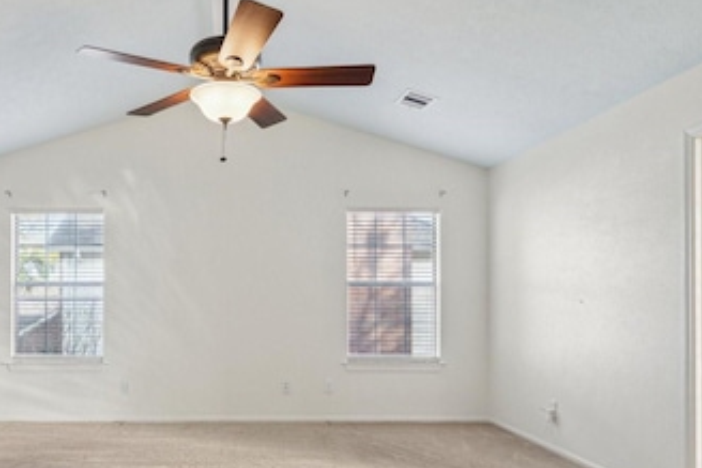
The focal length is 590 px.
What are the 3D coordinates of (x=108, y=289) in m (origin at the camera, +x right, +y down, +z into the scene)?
(-2.42, 0.56, 5.50)

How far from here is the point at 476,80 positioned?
14.4ft

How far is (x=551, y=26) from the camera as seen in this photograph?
3.54 metres

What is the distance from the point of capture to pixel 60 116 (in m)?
5.08

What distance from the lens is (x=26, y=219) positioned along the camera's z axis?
5.55 m

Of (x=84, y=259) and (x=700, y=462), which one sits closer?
(x=700, y=462)

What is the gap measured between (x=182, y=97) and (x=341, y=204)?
126 inches

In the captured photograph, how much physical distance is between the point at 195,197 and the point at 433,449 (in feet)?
10.6

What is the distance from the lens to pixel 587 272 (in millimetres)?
4546

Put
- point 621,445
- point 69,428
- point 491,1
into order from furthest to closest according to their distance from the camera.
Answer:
point 69,428 → point 621,445 → point 491,1

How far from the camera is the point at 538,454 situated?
4.69m

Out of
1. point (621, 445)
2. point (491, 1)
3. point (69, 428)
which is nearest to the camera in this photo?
point (491, 1)

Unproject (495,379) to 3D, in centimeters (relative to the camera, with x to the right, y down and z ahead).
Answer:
(138, 146, 587)

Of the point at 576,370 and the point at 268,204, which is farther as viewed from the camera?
the point at 268,204

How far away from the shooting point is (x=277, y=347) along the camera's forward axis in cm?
568

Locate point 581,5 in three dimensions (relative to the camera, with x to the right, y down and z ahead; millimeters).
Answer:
(1123, -1126, 3302)

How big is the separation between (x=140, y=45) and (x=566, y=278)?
365 cm

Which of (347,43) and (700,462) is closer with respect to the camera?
(700,462)

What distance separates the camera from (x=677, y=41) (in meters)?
3.45

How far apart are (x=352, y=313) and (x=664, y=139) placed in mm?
3055

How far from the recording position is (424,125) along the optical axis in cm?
549

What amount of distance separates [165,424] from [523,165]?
407cm

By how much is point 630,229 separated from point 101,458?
159 inches
